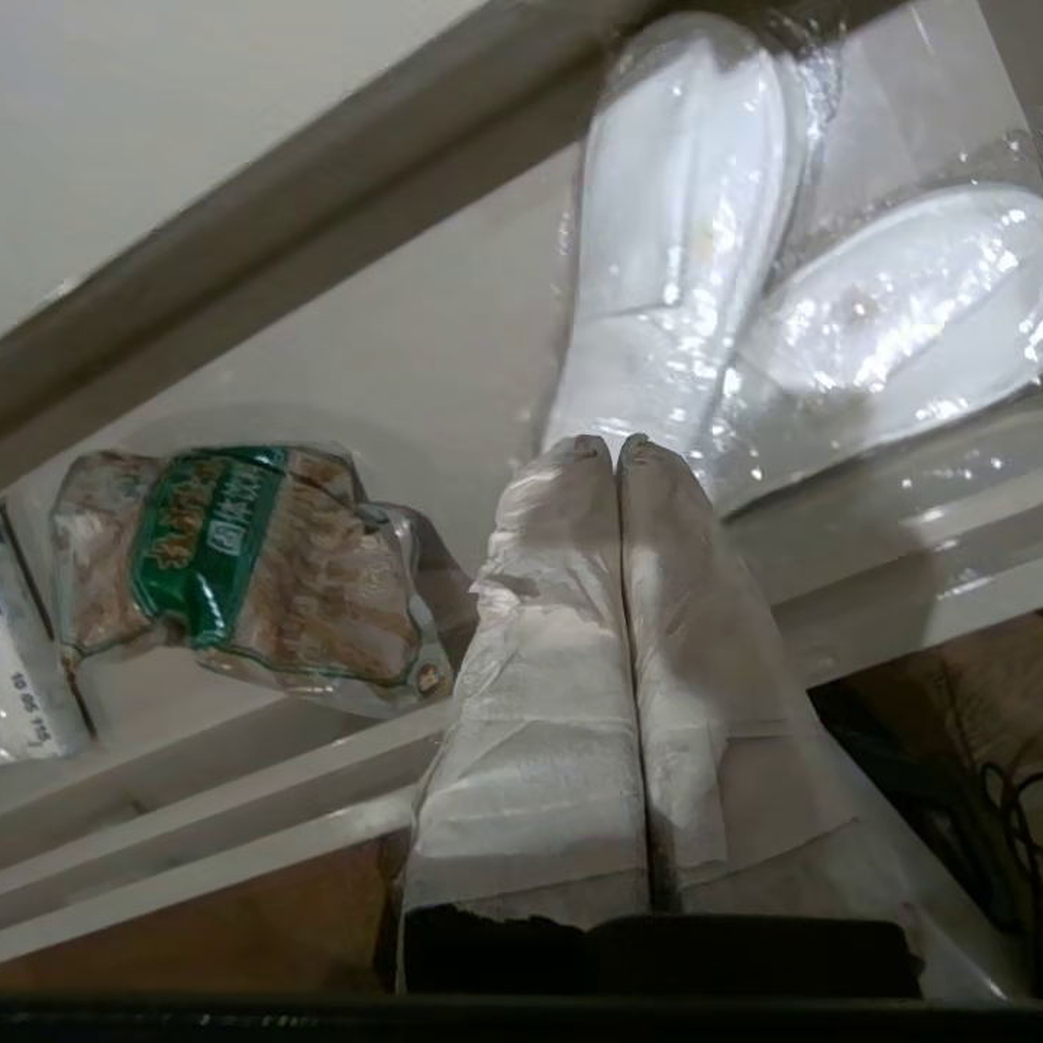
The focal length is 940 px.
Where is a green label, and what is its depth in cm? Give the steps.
Position in the image: (215, 490)
Edge pixels: (144, 516), (258, 554)
Span in the image = √((258 − 144)² + (554 − 516)²) = 120 px
Physical span ≈ 6.9 cm
Distance = focal length × physical span ÷ span in the image = 940 × 6.9 ÷ 120 = 54.0 cm
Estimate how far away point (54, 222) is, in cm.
39.9
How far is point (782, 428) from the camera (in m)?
0.520
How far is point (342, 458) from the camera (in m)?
0.630
